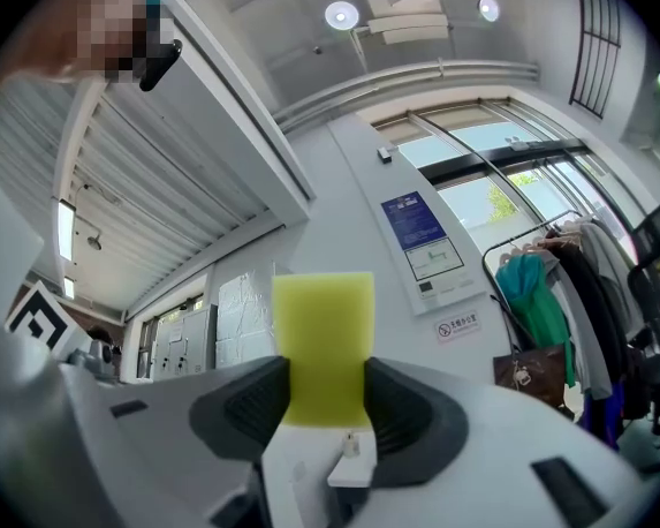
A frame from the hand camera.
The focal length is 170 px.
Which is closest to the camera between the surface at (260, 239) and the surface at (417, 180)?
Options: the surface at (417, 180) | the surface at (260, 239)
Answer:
the surface at (417, 180)
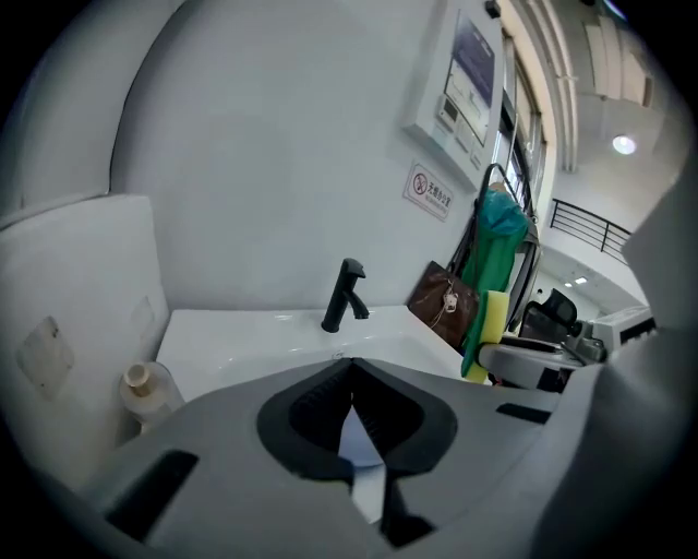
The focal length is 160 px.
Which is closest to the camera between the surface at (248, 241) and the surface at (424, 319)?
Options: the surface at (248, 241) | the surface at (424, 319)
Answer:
the surface at (248, 241)
